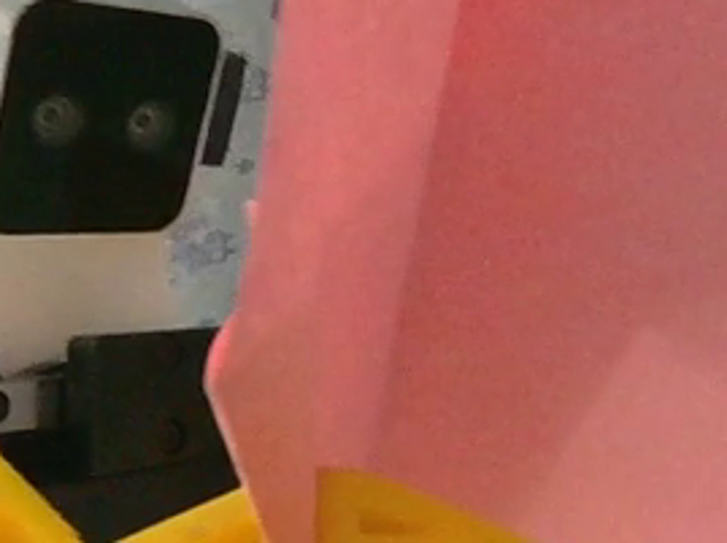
From the camera, how far is the surface at (109, 320)? 19.7 cm.
For the surface at (228, 474) and the surface at (41, 95), whose distance to the camera is larger? The surface at (228, 474).
Looking at this photo, would you say the surface at (71, 266) is nearer to the camera than the surface at (247, 509)? Reply YES or NO. NO.
Give me the depth of the surface at (139, 147). 18.6 cm.
need distance the surface at (77, 468) to the surface at (247, 509) 10.8 cm.
Estimate depth: the surface at (77, 468). 18.6 cm.
